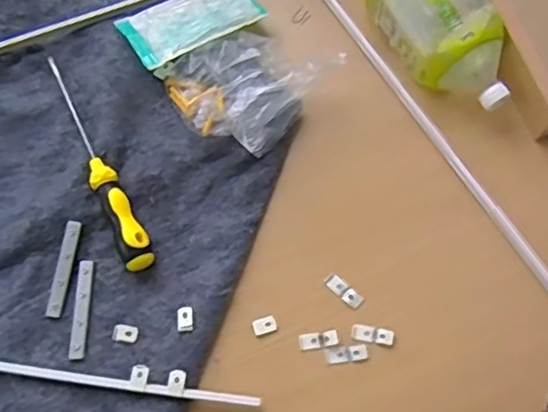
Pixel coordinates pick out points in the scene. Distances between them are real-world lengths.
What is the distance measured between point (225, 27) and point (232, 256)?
0.797ft

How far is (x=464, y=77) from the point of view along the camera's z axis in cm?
61.6

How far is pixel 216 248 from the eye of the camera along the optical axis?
60.6cm

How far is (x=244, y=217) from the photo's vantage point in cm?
61.5

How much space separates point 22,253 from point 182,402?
21.4 centimetres

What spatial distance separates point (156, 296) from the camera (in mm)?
599

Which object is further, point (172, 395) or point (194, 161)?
point (194, 161)

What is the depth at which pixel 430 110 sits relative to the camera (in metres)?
0.66

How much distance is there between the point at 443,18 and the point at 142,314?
418 mm

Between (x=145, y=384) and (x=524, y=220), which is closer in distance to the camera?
(x=145, y=384)

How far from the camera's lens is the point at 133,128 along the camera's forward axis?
2.085 ft

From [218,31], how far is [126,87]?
11.4 centimetres

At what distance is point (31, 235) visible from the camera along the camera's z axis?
1.989ft

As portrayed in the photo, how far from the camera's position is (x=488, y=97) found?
2.002 ft

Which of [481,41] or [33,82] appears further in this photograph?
[33,82]

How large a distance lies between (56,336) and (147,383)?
102 mm

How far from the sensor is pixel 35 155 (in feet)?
2.07

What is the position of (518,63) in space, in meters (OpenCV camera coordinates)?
(0.251, -0.146, 0.605)

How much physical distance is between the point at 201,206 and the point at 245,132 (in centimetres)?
10.2

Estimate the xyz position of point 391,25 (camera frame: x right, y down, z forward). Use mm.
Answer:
(125, -191, 629)

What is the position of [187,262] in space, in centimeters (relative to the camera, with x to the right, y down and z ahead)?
(-8.6, 5.6, 60.6)
